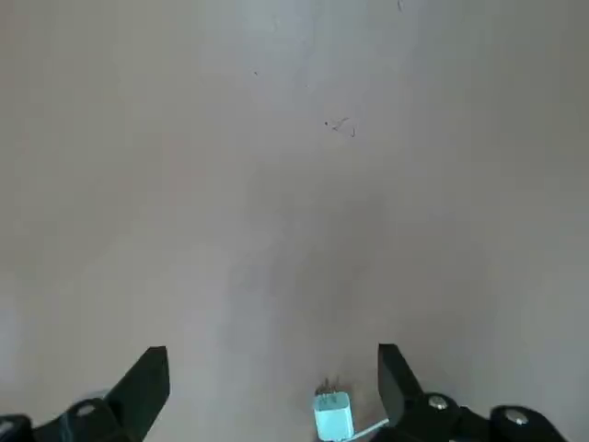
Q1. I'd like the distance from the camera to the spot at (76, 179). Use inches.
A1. 14.2in

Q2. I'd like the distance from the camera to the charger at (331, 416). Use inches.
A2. 15.8in

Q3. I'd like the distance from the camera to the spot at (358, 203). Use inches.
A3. 14.4in

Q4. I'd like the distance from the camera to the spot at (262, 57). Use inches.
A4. 13.0in

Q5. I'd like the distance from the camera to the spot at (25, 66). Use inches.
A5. 13.1in

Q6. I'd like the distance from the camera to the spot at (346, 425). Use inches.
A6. 15.9in

